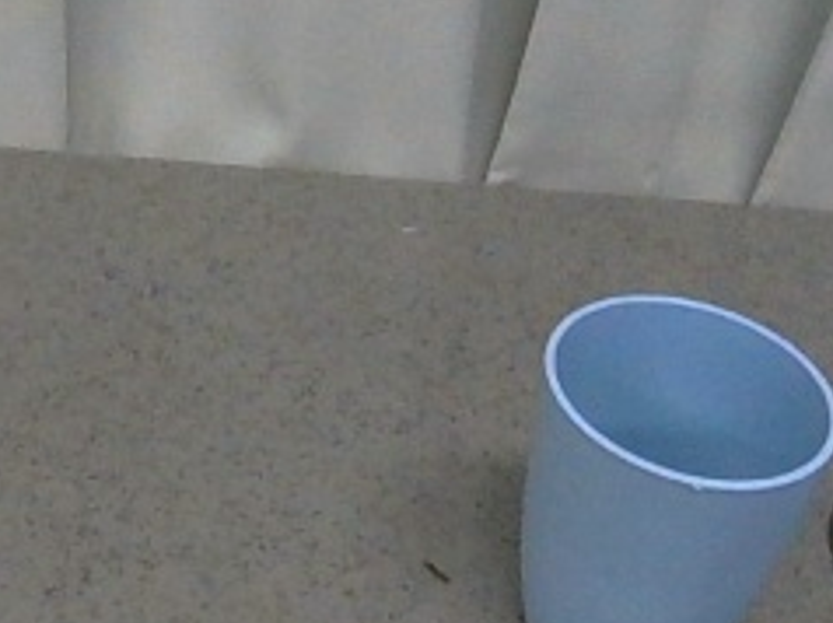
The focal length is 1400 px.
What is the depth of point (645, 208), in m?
0.66
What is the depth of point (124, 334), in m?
0.55
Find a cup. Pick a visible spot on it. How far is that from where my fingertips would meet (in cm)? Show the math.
Where the fingertips would meet: at (341, 514), depth ≈ 10.2 cm
Cup: at (691, 428), depth ≈ 42.5 cm
Forward = object depth − fingertip depth = 42.5 − 10.2 = 32.3 cm
Right of the fingertips ≈ 13.5 cm
Down from the fingertips ≈ 4.2 cm
Straight-line distance = √(forward² + right² + down²) = √(32.3² + 13.5² + 4.2²) = 35.3 cm
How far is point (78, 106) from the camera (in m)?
0.66
